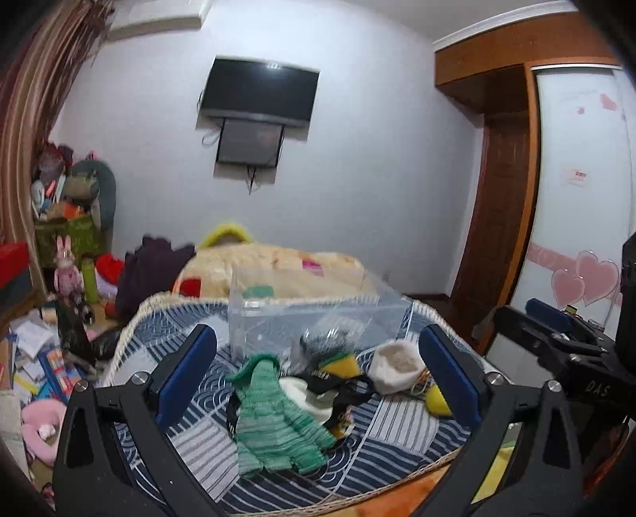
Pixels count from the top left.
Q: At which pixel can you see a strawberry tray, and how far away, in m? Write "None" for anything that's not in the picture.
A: None
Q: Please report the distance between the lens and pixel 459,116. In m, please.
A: 1.80 meters
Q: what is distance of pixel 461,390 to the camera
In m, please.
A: 0.07 meters
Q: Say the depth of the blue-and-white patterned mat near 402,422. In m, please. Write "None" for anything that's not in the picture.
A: 0.21 meters
